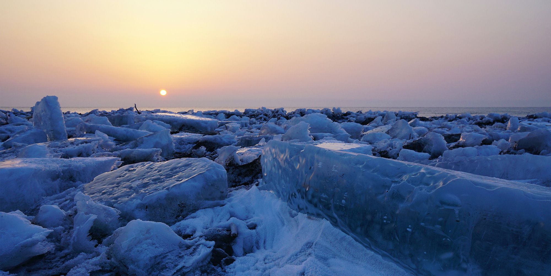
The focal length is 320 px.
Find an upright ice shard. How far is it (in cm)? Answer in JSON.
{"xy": [49, 118], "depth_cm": 376.6}
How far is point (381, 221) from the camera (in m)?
1.432
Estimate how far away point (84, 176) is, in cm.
238.4
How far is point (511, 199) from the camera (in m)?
1.206
